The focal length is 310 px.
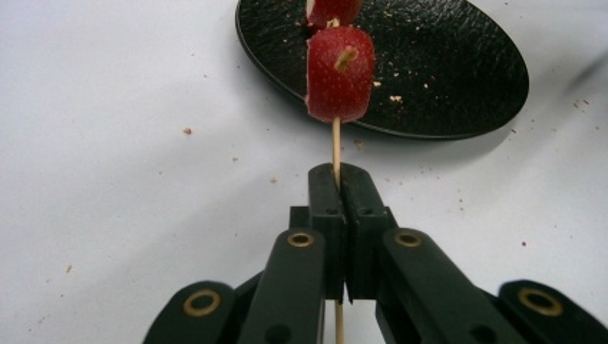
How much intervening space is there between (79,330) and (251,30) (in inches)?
7.07

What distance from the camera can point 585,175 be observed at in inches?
7.76

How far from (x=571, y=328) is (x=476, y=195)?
141 millimetres

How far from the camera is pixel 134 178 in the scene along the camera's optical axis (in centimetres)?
15.2

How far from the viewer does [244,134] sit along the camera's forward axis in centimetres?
17.8

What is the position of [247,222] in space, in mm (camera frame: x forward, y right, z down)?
(147, -27, 24)

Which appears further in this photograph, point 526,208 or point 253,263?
point 526,208

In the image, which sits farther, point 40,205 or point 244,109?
point 244,109

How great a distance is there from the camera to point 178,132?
0.171 meters

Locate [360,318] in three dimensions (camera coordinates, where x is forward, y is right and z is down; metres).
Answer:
(0.125, 0.023, 0.059)

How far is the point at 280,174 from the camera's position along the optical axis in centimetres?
16.5

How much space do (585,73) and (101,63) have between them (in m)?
0.383

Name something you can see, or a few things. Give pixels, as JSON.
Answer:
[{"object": "thin wooden skewer", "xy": [334, 146]}]

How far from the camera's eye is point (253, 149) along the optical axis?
0.172 meters

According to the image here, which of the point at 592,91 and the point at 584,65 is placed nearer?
the point at 592,91

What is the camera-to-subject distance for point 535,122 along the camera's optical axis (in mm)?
222

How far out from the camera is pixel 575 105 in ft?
0.790

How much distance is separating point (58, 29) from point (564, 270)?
333 mm
